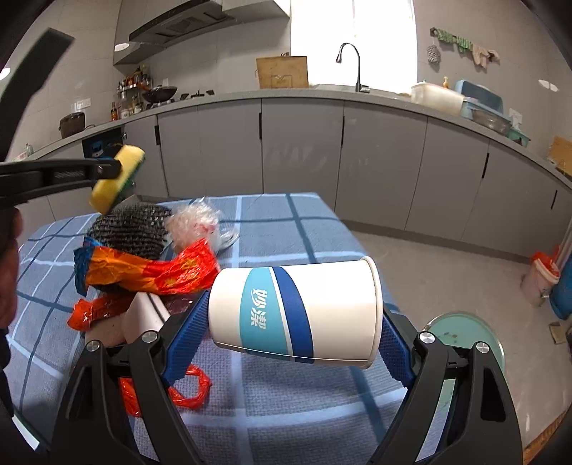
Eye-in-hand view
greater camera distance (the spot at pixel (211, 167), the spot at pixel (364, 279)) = spot at pixel (211, 167)
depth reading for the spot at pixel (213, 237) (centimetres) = 25.7
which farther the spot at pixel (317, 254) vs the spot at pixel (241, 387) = spot at pixel (317, 254)
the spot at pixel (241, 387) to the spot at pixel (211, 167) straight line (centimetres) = 134.4
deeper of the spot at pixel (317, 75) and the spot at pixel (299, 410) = spot at pixel (317, 75)
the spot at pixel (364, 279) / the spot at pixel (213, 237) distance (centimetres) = 20.4
